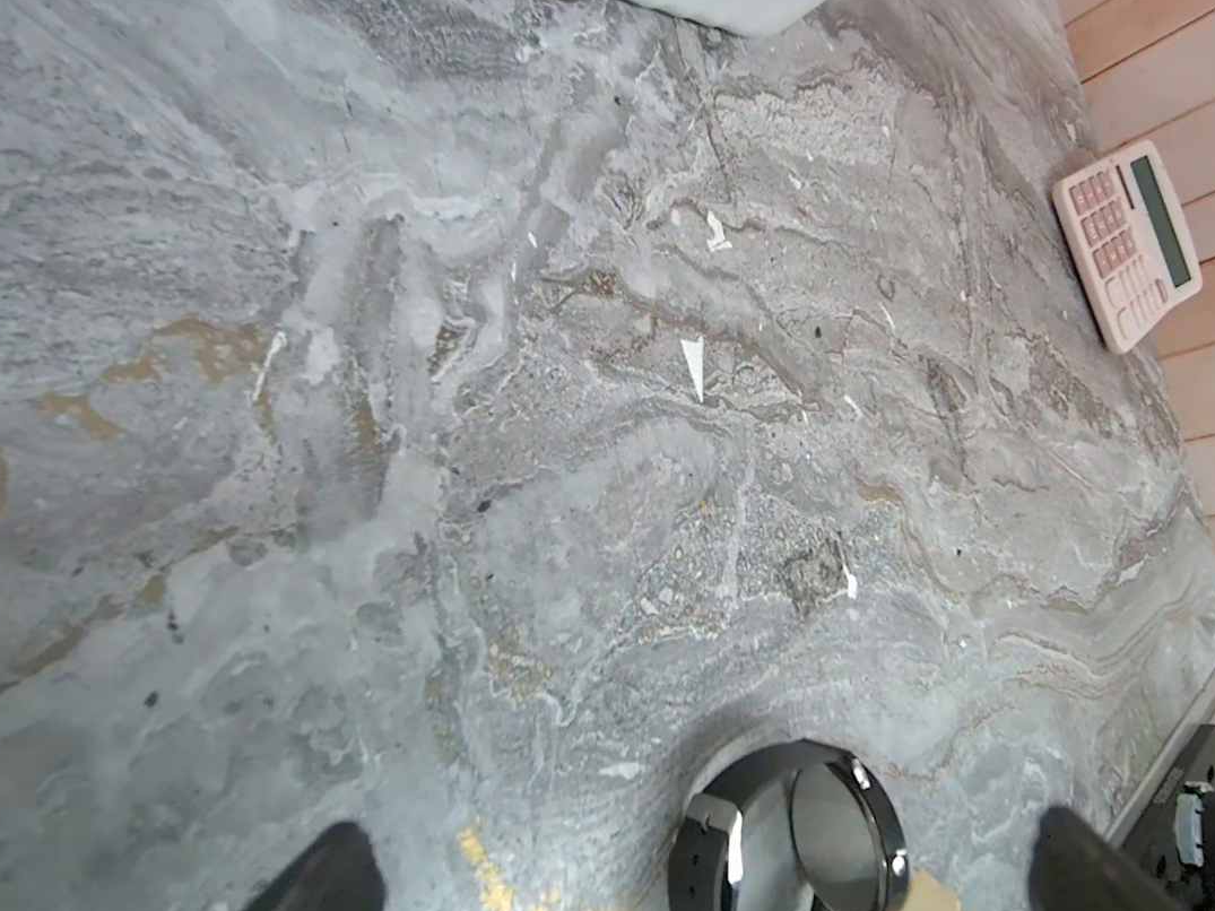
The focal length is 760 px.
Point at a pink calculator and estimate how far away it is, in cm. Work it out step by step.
Position in the image: (1119, 210)
Edge pixels: (1098, 160), (1159, 319)
Size in the image = sqrt((1159 - 1098)^2 + (319 - 160)^2) = 170 px
Real size: about 11.5 cm
Distance from the camera = focal length * real size / size in the image = 760 * 11.5 / 170 = 51.4 cm
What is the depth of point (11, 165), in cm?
13.0
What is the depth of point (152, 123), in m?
0.146
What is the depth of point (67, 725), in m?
0.119
